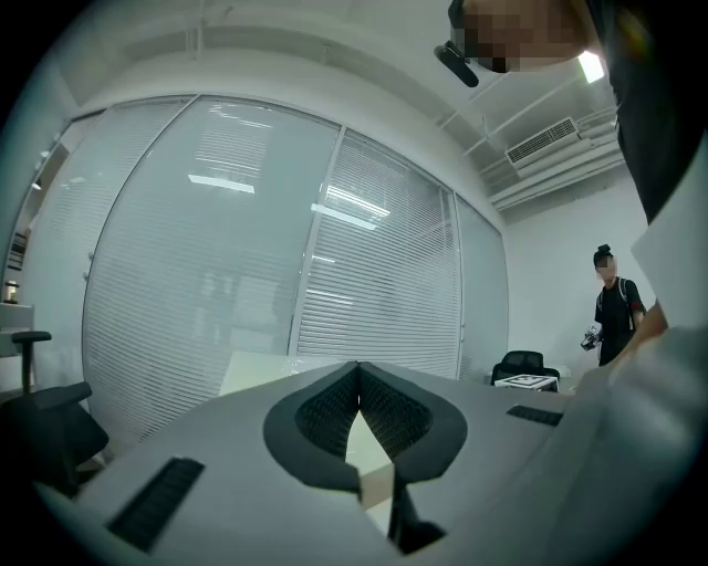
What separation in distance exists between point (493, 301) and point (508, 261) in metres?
0.725

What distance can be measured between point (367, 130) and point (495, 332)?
6.372ft

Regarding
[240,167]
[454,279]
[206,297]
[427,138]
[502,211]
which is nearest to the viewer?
[206,297]

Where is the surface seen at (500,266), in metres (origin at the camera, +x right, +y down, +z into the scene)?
(1.546, -0.164, 1.451)

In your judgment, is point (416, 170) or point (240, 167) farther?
point (416, 170)

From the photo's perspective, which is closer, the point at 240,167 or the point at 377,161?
the point at 240,167

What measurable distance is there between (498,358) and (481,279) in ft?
2.732

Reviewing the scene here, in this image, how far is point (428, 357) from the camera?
85.3 cm

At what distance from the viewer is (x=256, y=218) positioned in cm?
58.7

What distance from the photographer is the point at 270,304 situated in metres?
0.580

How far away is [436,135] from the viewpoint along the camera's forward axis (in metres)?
1.339

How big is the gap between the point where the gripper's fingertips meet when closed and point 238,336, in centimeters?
60.7

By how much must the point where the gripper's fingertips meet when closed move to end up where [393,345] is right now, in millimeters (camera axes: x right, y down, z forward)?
(174, 253, 658)

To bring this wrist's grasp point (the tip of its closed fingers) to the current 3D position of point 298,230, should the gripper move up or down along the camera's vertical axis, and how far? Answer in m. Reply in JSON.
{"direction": "up", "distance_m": 0.270}

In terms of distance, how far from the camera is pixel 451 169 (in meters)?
1.302

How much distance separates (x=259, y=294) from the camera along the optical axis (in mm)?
567

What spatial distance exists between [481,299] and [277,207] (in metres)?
1.529

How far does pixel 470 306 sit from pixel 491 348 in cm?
55.8

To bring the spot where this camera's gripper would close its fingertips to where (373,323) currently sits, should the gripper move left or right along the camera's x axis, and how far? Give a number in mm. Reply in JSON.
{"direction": "right", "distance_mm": 72}

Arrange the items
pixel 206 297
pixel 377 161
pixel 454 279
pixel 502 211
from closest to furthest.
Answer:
pixel 206 297
pixel 377 161
pixel 454 279
pixel 502 211

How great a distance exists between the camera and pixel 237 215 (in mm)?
553

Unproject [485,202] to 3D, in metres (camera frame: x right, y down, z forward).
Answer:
(1.485, -0.914, 1.527)

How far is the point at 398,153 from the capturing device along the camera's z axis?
3.235 ft

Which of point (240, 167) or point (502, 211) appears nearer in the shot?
point (240, 167)

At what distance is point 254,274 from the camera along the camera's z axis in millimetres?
567

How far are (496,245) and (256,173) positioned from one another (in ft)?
7.045

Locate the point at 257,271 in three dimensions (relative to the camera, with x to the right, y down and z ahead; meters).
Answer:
(-0.368, -0.041, 0.572)
